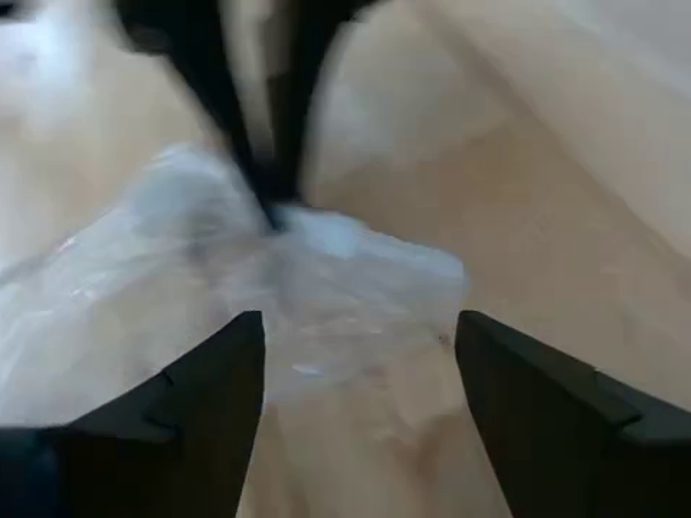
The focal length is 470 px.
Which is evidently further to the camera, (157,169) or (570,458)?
(157,169)

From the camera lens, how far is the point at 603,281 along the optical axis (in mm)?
127

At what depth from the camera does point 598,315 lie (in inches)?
4.84

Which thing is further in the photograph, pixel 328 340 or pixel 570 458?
pixel 328 340

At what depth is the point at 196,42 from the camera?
0.395 feet

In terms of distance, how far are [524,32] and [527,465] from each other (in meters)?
0.170

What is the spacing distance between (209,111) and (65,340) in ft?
0.345

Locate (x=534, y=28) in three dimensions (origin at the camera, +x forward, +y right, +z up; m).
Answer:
(0.187, 0.075, 0.092)

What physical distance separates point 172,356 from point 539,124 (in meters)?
0.146

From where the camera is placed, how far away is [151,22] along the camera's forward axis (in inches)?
4.50

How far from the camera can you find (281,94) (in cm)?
13.6

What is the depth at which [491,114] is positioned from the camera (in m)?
0.169

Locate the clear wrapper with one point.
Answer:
(151,301)

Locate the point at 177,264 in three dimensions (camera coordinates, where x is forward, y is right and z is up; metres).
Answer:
(0.174, -0.063, -0.002)

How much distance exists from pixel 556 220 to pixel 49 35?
1.201 ft

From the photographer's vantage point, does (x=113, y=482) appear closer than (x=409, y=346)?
Yes

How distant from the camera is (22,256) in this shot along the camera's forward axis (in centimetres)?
20.2

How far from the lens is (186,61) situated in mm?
122
